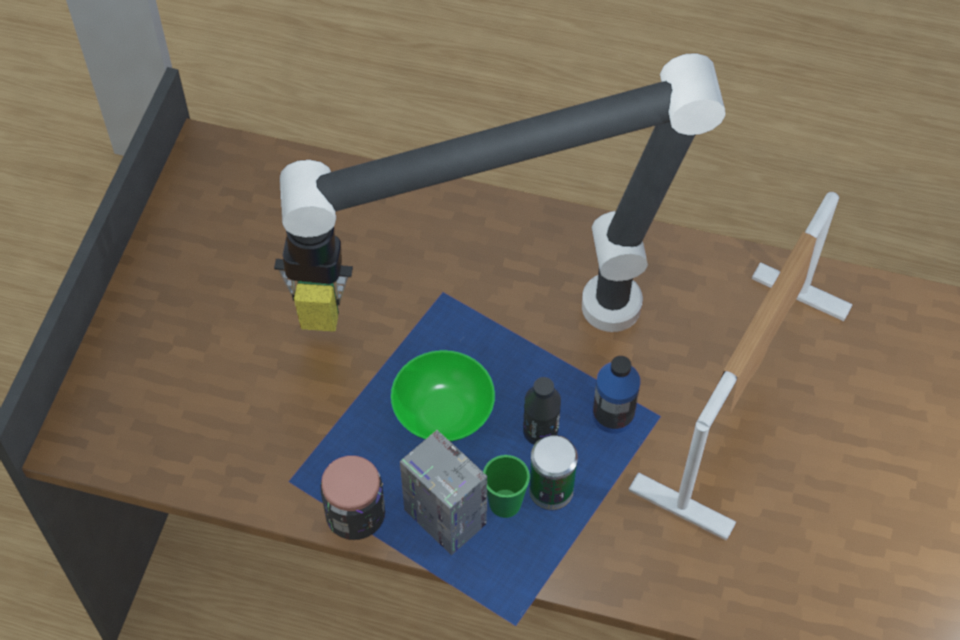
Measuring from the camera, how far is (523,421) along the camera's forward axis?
2373 mm

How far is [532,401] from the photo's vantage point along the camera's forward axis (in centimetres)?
230.3

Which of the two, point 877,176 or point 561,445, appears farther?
point 877,176

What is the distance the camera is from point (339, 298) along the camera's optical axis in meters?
2.385

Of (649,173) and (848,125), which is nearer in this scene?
(649,173)

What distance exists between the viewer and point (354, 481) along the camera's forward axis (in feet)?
7.328

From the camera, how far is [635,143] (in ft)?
11.895

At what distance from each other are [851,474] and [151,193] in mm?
1224

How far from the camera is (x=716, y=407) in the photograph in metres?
2.119

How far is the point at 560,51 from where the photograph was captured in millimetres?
3772

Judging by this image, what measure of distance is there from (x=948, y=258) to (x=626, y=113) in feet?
5.326

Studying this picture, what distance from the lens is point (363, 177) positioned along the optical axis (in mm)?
2138

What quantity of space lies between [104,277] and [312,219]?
0.523 meters

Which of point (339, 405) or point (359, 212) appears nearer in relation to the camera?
point (339, 405)

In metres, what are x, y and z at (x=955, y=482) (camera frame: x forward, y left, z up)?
(2.359, -0.712, -0.243)

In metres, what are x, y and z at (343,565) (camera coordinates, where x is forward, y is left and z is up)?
(3.074, 0.266, -0.479)

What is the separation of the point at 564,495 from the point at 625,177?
1419mm
